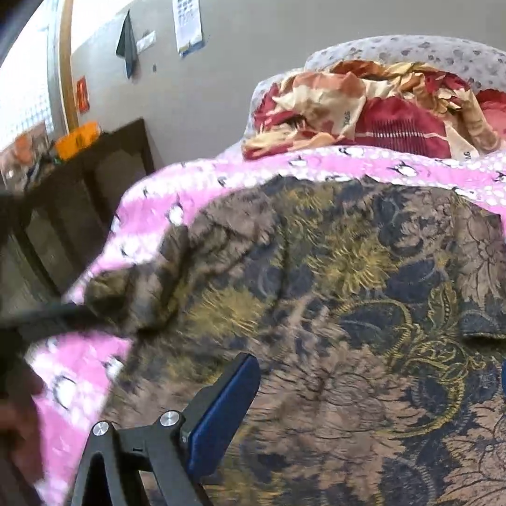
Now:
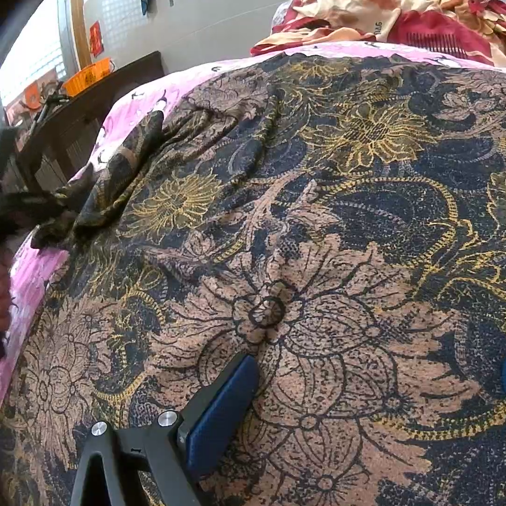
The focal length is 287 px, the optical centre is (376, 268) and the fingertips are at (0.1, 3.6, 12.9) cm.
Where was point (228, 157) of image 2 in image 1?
[256, 278]
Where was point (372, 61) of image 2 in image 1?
[349, 189]
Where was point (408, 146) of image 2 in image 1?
[380, 277]
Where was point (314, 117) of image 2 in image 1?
[314, 247]
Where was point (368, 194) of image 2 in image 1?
[358, 313]
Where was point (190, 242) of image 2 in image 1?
[251, 346]
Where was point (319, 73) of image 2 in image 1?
[312, 205]
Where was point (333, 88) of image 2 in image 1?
[324, 221]
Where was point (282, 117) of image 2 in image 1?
[290, 245]
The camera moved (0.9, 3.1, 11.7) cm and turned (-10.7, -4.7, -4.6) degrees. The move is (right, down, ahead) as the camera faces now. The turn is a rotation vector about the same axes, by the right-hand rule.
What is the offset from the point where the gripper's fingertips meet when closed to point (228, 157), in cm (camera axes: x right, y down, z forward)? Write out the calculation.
Same point in image 1: (256, 278)
Lens distortion: too large to triangulate
Depth by eye ≈ 18.9 cm
Right of the camera ≈ -11.4 cm
Down from the camera ≈ -8.6 cm
Offset = (right, down, depth) - fingertips = (-11.4, -8.6, 18.9) - (0.1, 3.6, 12.9) = (-11.5, -12.2, 6.0) cm
Would closing now pinch that exact spot? no
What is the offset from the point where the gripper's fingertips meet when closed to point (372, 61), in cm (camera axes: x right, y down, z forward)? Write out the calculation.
Same point in image 1: (349, 189)
Lens distortion: too large to triangulate
Depth by eye ≈ 22.6 cm
Right of the camera ≈ -0.3 cm
Down from the camera ≈ -20.1 cm
Offset = (right, down, depth) - fingertips = (-0.3, -20.1, 22.6) - (0.1, 3.6, 12.9) = (-0.4, -23.7, 9.7) cm
Would closing now pinch that exact spot? no
